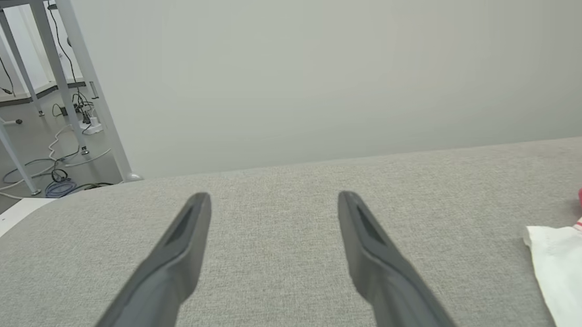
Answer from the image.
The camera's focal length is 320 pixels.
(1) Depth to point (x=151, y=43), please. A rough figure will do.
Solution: 573 mm
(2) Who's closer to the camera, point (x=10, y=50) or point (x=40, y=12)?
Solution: Point (x=40, y=12)
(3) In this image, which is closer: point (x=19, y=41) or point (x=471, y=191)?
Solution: Point (x=471, y=191)
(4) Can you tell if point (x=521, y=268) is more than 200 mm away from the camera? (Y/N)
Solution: Y
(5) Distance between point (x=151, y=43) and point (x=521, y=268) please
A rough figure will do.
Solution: 612 mm
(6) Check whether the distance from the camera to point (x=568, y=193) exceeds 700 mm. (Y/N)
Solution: N
